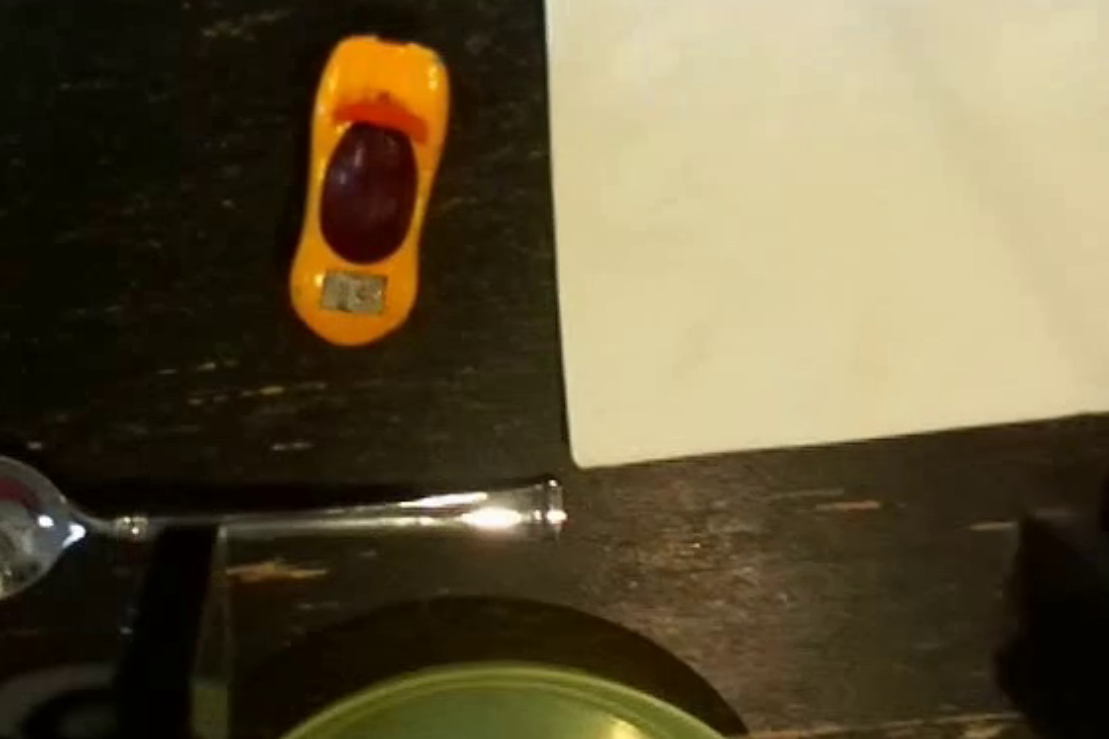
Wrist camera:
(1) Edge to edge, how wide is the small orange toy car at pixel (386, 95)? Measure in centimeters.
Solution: I'd say 3cm.
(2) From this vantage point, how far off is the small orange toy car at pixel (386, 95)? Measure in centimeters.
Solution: Approximately 33cm.
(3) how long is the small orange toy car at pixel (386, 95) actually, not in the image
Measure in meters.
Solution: 0.07m, roughly.
